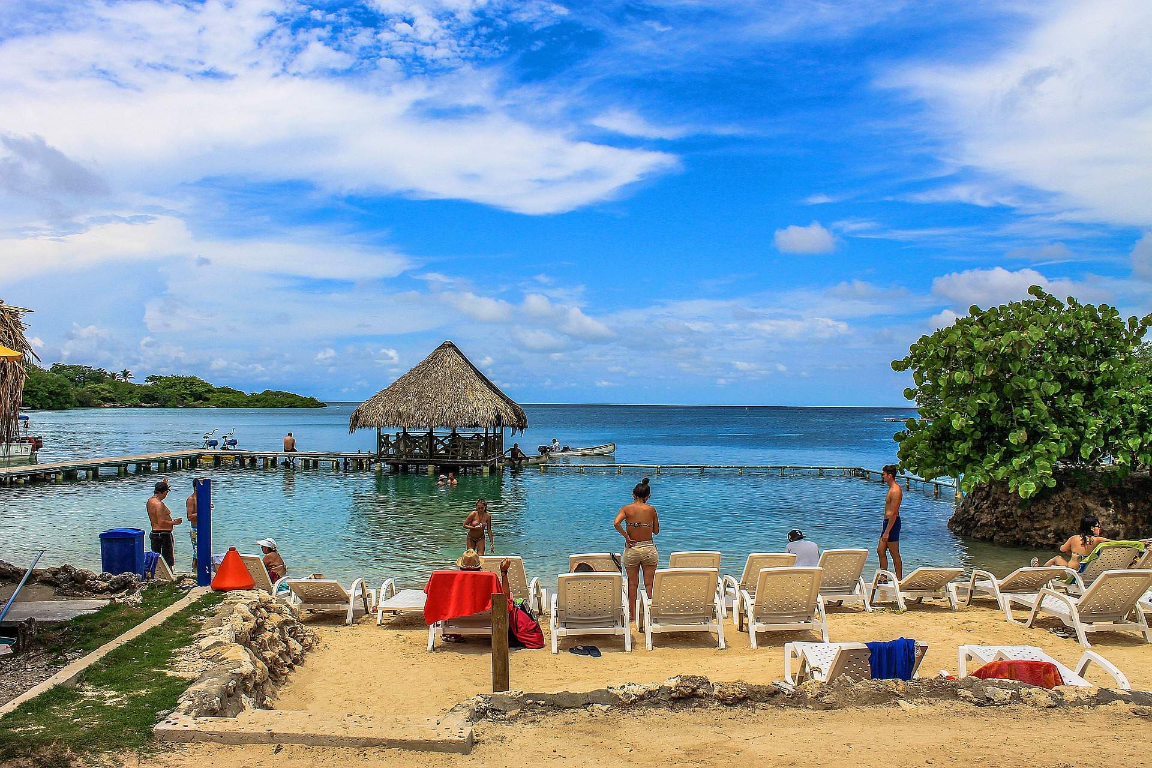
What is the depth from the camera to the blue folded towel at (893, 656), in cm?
515.2
